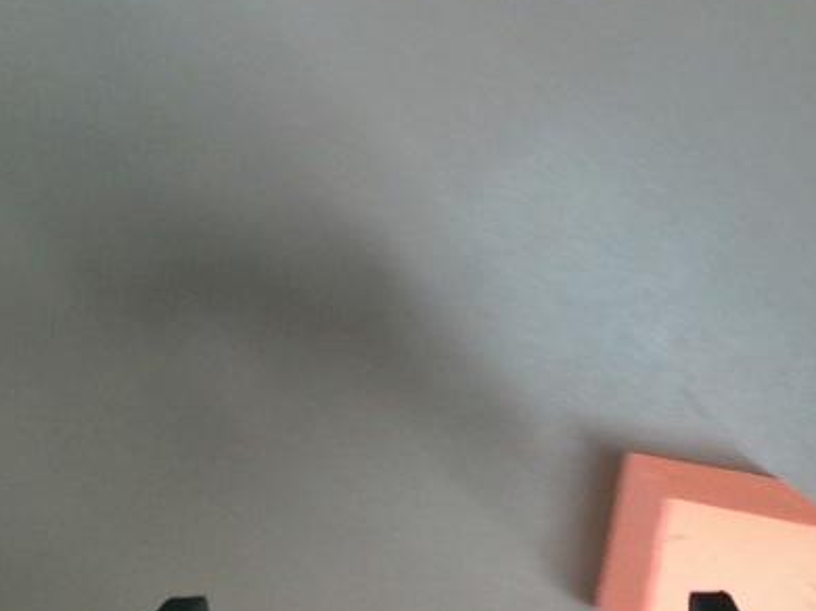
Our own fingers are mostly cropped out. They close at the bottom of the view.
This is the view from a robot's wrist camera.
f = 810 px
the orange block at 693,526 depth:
23.5cm
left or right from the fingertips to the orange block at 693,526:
right
